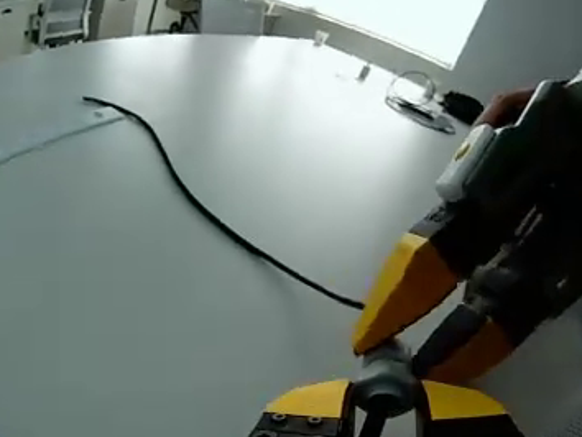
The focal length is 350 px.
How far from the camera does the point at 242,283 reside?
1.032ft

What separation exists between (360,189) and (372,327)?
41.2 centimetres

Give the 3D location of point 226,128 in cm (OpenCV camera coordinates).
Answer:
(-11.5, -15.0, 57.5)

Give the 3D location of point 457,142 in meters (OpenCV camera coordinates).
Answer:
(0.497, -0.240, 0.951)

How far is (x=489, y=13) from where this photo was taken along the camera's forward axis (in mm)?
1694

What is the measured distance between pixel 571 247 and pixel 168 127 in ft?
1.806

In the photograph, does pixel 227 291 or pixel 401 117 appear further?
pixel 401 117

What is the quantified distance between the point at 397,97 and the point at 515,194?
3.923ft

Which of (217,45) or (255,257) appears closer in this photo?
(255,257)

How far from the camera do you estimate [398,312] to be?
0.383 feet

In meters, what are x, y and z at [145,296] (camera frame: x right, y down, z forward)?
(-0.127, 0.063, 0.274)

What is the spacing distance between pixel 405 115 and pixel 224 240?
2.738 feet

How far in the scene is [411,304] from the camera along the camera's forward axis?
115 mm

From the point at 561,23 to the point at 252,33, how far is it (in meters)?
1.862

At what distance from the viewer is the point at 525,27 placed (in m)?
1.577

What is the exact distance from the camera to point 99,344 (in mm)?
227

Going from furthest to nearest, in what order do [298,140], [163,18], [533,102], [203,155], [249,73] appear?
[163,18] → [249,73] → [298,140] → [203,155] → [533,102]

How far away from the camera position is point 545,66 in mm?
1589

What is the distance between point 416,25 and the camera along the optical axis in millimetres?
2104

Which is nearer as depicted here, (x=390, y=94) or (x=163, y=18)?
(x=390, y=94)

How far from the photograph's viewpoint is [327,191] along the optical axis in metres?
0.487

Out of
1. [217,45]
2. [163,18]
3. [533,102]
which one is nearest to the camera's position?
[533,102]

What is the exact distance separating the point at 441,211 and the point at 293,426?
0.090 m
